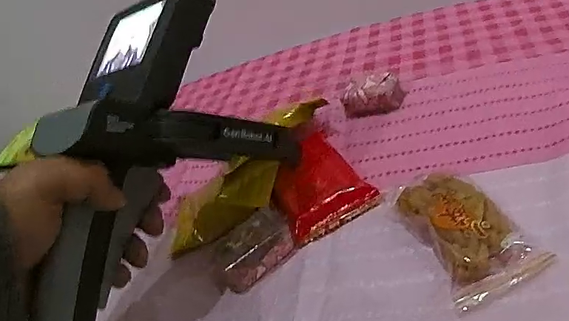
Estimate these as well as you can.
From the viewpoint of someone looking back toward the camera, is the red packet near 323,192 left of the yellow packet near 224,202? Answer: Yes
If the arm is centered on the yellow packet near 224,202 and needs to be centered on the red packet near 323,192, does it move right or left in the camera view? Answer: Right
